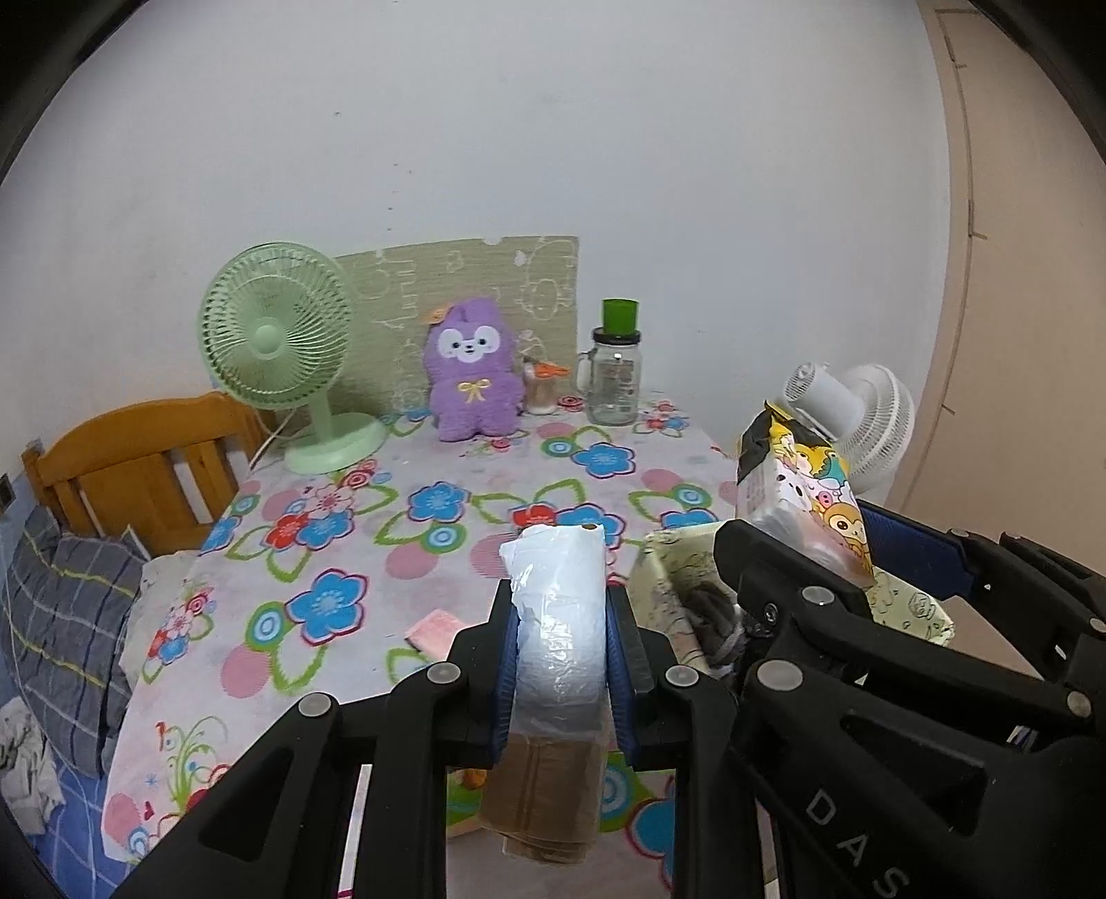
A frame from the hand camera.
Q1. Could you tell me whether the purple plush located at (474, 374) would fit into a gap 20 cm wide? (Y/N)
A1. Y

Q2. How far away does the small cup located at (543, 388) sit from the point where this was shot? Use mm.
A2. 647 mm

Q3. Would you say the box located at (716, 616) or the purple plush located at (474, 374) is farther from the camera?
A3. the purple plush

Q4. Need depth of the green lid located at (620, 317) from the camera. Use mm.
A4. 557 mm

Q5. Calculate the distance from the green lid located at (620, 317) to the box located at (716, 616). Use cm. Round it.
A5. 43 cm

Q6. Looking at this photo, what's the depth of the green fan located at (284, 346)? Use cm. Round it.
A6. 40 cm

